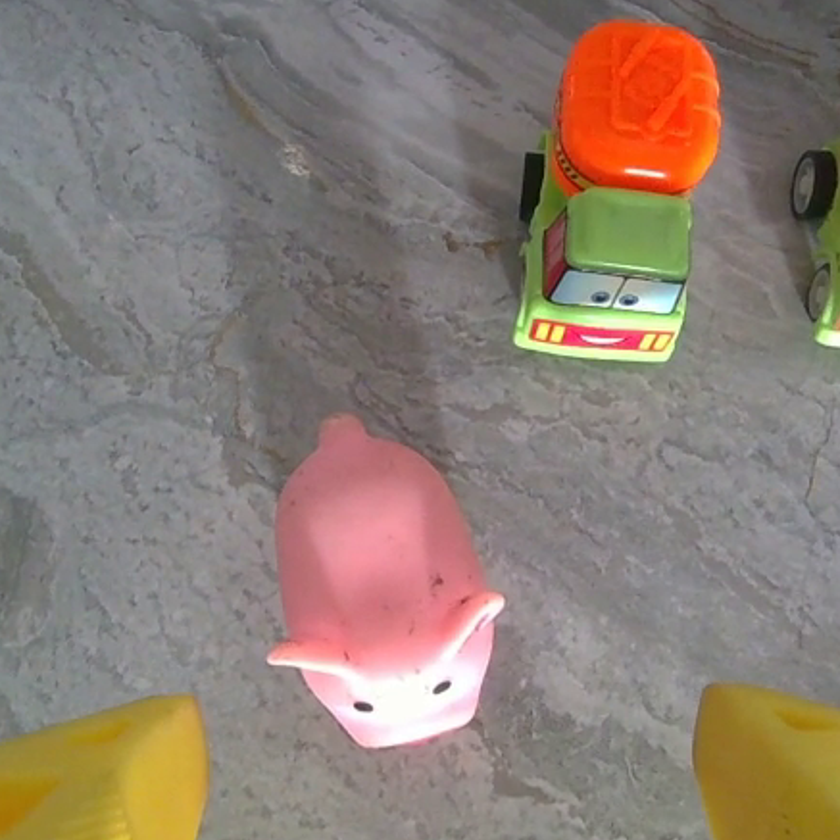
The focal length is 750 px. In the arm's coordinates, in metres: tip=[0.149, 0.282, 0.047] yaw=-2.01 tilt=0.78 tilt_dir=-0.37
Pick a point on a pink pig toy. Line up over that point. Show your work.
Pink pig toy: pixel (391, 610)
Going straight down, the gripper lands at: (458, 723)
Gap right in the picture ≈ -0.009 m
Gap up in the picture ≈ 0.016 m
Picture right, in the arm's axes = (cos(yaw), sin(yaw)) = (cos(-2.01), sin(-2.01)) = (-0.425, -0.905)
Picture up, in the arm's axes = (-sin(yaw), cos(yaw)) = (0.905, -0.425)
Move = gap right × picture right + gap up × picture up = -0.009 × (-0.425, -0.905) + 0.016 × (0.905, -0.425) = (0.018, 0.001) m
Target = tip + move = (0.149, 0.282) + (0.018, 0.001) = (0.167, 0.283) m
Length of the move = √(0.018² + 0.001²) = 0.018 m
Already lined up (within 0.02 m)? 0.018 < 0.02, so yes
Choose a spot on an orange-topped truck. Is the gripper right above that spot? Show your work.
Orange-topped truck: pixel (621, 158)
Going straight down, the gripper lands at: (458, 723)
Gap right in the picture ≈ 0.028 m
Gap up in the picture ≈ 0.082 m
Picture right, in the arm's axes = (cos(yaw), sin(yaw)) = (cos(-2.01), sin(-2.01)) = (-0.425, -0.905)
Picture up, in the arm's axes = (-sin(yaw), cos(yaw)) = (0.905, -0.425)
Move = gap right × picture right + gap up × picture up = 0.028 × (-0.425, -0.905) + 0.082 × (0.905, -0.425) = (0.062, -0.060) m
Target = tip + move = (0.149, 0.282) + (0.062, -0.060) = (0.211, 0.222) m
Length of the move = √(0.062² + (-0.060)²) = 0.086 m
Lined up (within 0.02 m)? 0.086 ≥ 0.02, so no
